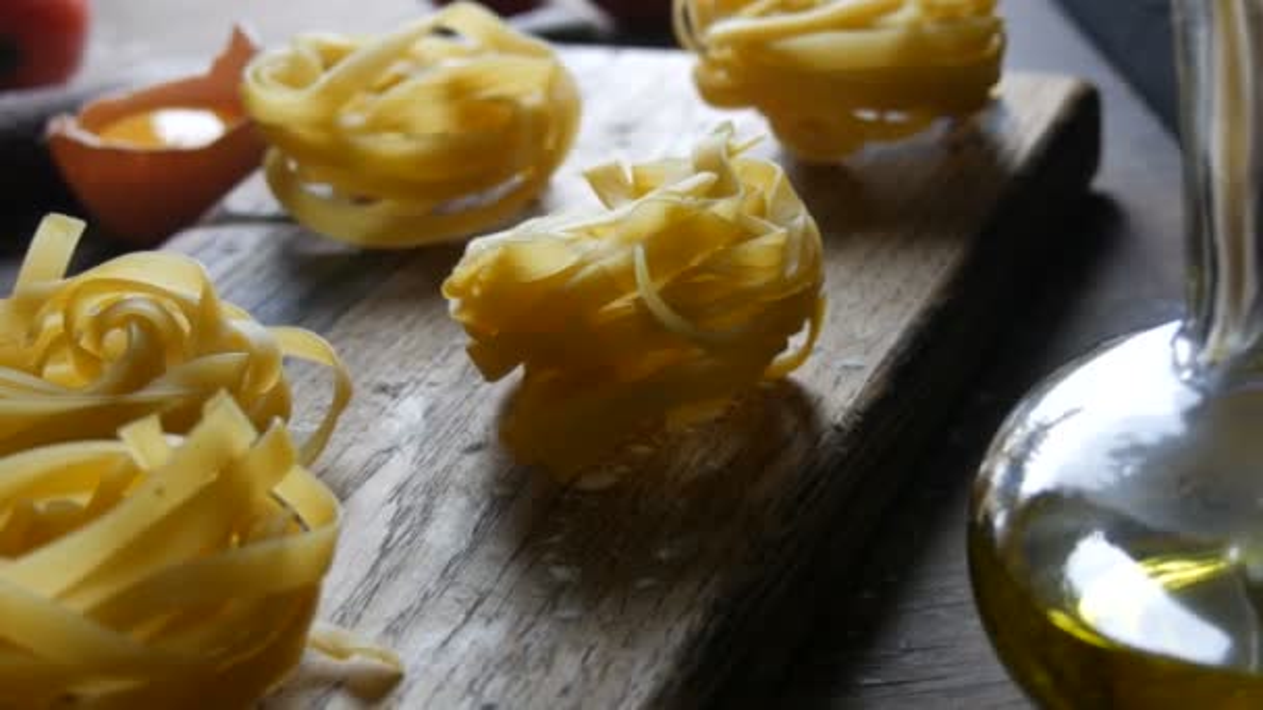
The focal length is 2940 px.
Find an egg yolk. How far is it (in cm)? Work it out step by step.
Pixel: (169, 127)
Endpoints: (98, 133), (237, 117)
Span in the image = √((237 − 98)² + (133 − 117)²) = 140 px
Physical span ≈ 3.1 cm
Distance from the camera = focal length × physical span ÷ span in the image = 2940 × 3.1 ÷ 140 = 65.1 cm
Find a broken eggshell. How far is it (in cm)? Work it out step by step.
Pixel: (158, 169)
Endpoints: (79, 200), (256, 50)
Span in the image = √((256 − 79)² + (200 − 50)²) = 232 px
Physical span ≈ 5.0 cm
Distance from the camera = focal length × physical span ÷ span in the image = 2940 × 5.0 ÷ 232 = 63.4 cm
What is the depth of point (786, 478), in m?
0.505
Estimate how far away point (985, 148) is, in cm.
61.9
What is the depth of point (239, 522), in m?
0.462
